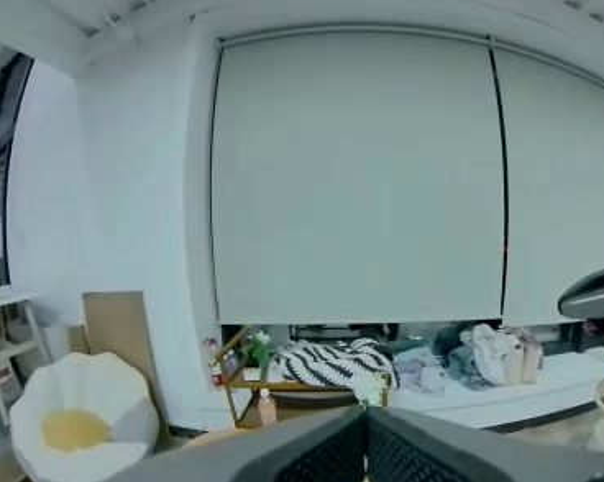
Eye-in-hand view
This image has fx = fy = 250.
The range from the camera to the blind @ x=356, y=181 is one hundred thirty-five centimetres.
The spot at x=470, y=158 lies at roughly one hundred twenty-two centimetres from the camera.
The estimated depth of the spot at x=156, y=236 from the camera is one hundred thirty-nine centimetres.
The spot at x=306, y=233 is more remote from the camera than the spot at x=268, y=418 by sixty centimetres.
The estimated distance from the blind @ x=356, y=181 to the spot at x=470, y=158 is sixty-eight centimetres.
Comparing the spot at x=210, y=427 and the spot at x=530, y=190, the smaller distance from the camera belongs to the spot at x=530, y=190.
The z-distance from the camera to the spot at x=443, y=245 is one hundred twenty-three centimetres.
